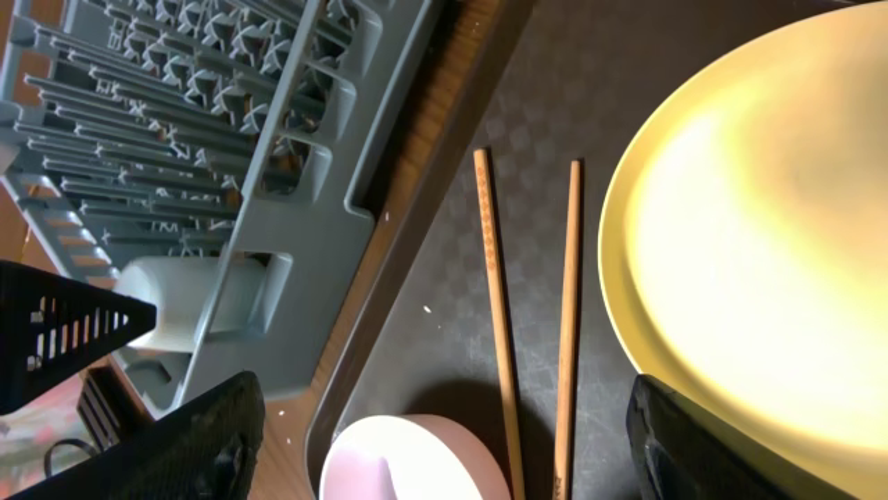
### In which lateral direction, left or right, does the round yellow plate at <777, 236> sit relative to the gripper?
From what I can see, right.

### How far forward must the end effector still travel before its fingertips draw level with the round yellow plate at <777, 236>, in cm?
It's 10.8 centimeters.

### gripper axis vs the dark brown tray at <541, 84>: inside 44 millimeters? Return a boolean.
false

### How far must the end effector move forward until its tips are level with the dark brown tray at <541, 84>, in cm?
The dark brown tray at <541, 84>: 20.2 centimeters.

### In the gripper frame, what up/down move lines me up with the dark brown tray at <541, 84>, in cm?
Shift 5.0 centimeters up.

